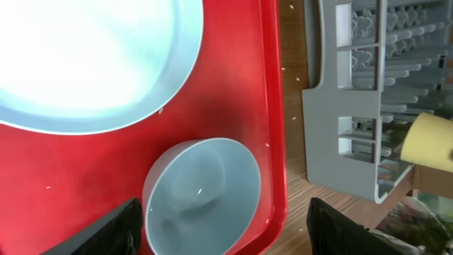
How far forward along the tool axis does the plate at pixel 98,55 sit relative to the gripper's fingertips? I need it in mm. 108 millimeters.
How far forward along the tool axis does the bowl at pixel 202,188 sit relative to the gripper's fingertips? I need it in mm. 125 millimeters.
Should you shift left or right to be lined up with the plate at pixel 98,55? Left.
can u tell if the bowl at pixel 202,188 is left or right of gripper Left.
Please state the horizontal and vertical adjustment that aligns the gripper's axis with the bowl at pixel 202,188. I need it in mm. 26 millimeters left, 96 millimeters down.
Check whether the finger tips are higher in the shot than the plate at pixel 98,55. No.
